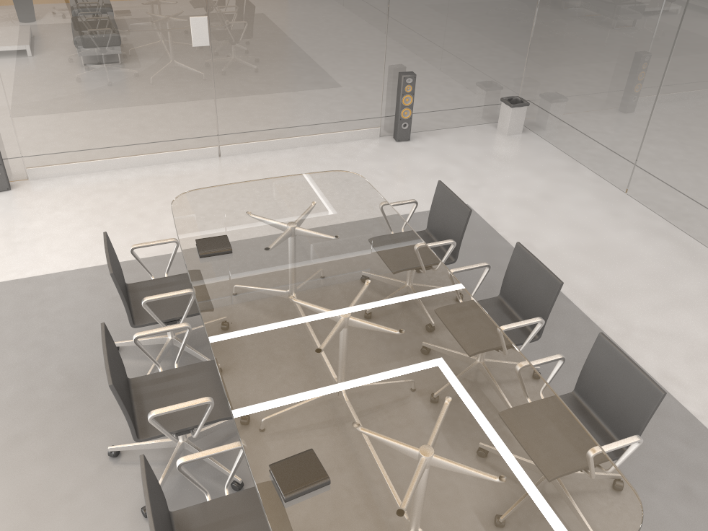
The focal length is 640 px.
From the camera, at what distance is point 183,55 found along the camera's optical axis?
18.4 feet

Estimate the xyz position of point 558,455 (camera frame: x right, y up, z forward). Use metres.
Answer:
(0.81, -0.75, 2.53)

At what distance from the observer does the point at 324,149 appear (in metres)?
6.51

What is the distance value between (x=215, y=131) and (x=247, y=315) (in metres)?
3.42

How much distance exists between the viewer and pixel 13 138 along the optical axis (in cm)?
547

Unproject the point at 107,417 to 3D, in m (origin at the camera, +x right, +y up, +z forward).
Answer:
(-1.35, -0.83, 3.51)

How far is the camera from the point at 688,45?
5.09 m

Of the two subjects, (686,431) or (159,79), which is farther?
(159,79)

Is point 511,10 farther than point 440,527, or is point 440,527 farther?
point 511,10

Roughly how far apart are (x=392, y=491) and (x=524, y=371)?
916mm

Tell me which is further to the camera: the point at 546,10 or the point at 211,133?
the point at 546,10

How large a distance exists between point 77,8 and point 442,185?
331cm

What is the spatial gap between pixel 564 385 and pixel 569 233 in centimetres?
186

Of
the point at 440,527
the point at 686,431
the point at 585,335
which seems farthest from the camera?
the point at 585,335

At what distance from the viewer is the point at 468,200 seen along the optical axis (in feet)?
18.9

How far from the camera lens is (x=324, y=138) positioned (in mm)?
6577

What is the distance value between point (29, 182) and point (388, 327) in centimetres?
411

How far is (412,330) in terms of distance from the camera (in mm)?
3116

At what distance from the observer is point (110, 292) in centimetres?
442

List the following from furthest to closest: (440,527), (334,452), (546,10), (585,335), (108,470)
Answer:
1. (546,10)
2. (585,335)
3. (108,470)
4. (334,452)
5. (440,527)

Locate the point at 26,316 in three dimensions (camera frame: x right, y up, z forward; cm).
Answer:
(-214, -33, 417)

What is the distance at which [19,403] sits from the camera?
356 cm

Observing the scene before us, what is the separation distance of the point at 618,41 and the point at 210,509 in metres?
5.27
